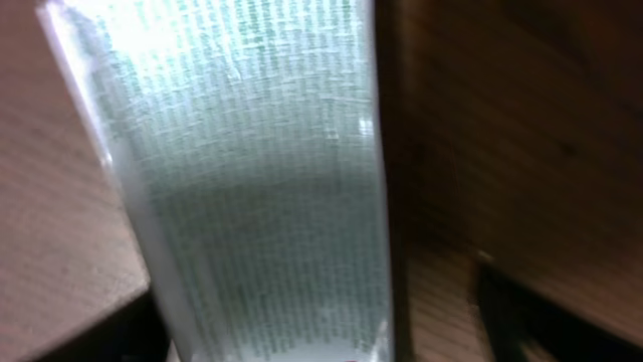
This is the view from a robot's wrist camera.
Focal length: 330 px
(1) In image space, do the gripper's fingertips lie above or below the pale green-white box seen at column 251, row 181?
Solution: below
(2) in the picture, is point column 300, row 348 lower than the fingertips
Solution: yes
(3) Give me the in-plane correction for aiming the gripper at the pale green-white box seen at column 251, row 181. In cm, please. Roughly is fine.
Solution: left by 2 and up by 4
